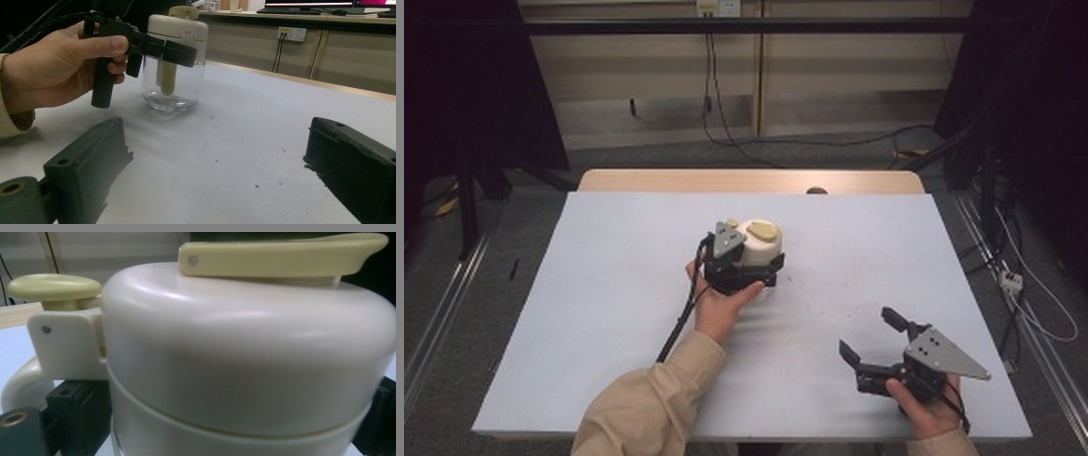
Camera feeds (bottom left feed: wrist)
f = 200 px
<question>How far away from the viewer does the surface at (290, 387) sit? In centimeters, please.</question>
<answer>Approx. 4.3 cm.</answer>
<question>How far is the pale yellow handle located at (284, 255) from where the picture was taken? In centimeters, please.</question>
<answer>Approx. 5.1 cm.</answer>
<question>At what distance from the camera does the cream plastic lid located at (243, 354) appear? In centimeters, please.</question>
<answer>Approx. 4.1 cm.</answer>
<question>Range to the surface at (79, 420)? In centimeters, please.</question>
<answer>Approx. 6.2 cm.</answer>
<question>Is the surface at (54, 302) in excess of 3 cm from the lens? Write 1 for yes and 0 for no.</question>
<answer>1</answer>
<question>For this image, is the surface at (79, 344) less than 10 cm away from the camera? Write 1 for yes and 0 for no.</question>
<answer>1</answer>
